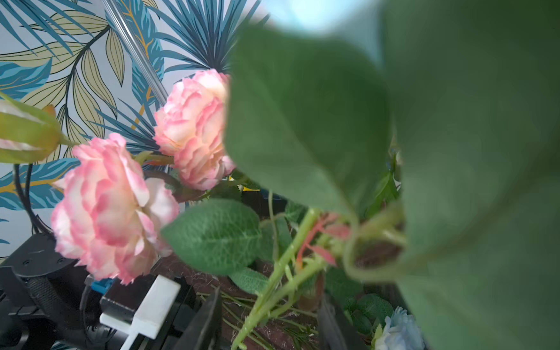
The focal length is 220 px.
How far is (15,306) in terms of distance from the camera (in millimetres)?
186

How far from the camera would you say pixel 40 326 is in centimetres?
19.9

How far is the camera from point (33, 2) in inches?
22.04

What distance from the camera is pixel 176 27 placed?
681mm

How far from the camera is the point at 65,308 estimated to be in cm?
18.4

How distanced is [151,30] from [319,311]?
93.8 centimetres

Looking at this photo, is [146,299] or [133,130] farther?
[133,130]

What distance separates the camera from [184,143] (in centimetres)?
12.8

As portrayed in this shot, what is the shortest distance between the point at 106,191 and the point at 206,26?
0.696 meters

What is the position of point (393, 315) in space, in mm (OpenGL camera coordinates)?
(188, -219, -369)

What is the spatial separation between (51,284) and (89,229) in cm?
13.5

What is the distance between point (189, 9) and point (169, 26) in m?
0.110

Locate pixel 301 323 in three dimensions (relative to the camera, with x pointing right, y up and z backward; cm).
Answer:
(4.5, -29.8, -46.3)

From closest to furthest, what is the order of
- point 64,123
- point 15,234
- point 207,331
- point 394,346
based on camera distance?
1. point 207,331
2. point 394,346
3. point 15,234
4. point 64,123

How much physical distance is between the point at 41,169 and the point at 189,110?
764 mm

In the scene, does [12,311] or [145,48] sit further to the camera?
[145,48]

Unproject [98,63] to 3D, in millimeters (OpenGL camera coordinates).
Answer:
(-609, 349, -687)

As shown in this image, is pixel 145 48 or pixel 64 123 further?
pixel 145 48

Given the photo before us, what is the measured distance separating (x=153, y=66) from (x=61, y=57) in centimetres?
26.7

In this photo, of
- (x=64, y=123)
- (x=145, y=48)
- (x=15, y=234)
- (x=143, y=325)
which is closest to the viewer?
(x=143, y=325)

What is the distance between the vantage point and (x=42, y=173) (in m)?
0.572

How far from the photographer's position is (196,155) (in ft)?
0.424

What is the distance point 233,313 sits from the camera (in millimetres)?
525
